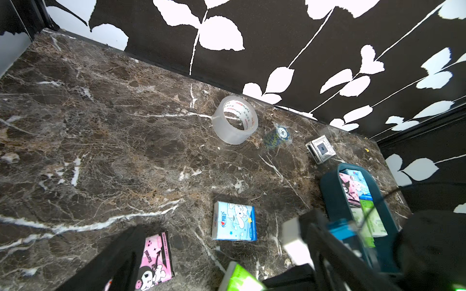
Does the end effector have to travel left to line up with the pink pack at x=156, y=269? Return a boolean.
true
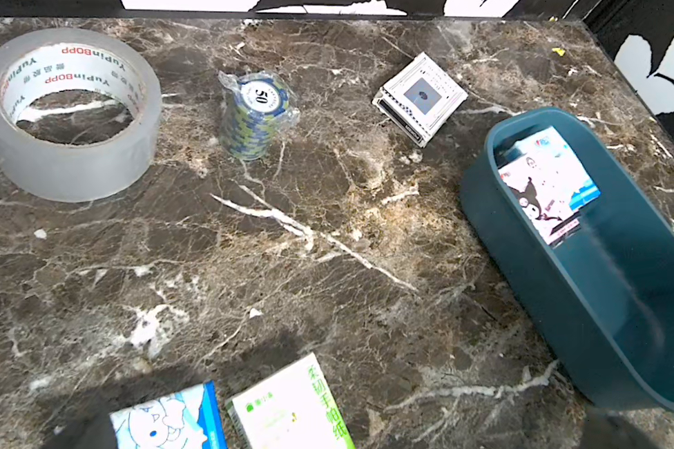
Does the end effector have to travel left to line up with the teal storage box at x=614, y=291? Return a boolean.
false
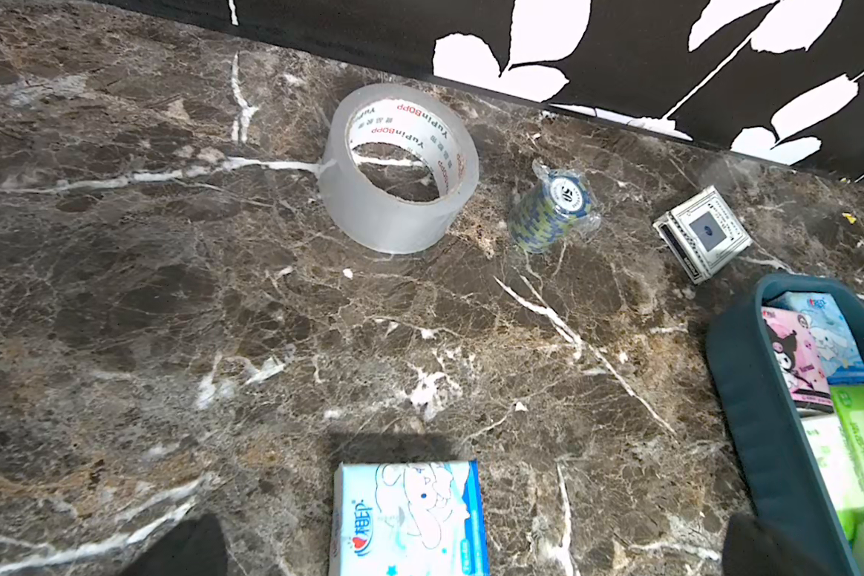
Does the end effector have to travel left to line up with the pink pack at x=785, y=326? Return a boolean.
false
